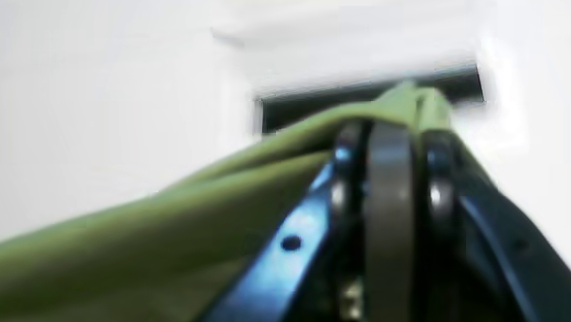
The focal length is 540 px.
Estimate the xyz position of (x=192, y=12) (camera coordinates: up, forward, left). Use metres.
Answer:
(0.144, 0.580, 0.085)

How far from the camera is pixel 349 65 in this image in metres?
0.48

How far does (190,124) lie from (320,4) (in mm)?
164

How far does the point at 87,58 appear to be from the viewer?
1.943ft

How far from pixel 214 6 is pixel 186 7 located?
3.0cm

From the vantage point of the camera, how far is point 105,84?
1.860 feet

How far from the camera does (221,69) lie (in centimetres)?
53.0

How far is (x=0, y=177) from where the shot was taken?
54.9 centimetres

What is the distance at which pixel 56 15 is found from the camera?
25.19 inches

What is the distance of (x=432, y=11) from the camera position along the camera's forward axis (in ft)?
1.58

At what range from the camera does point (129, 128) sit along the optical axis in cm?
53.0

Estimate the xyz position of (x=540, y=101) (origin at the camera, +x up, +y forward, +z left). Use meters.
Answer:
(0.048, 0.404, -0.202)

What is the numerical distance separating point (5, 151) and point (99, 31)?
146 millimetres

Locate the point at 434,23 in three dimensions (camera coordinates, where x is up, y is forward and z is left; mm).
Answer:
(122, 475, -133)

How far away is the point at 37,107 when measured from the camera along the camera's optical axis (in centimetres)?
58.0
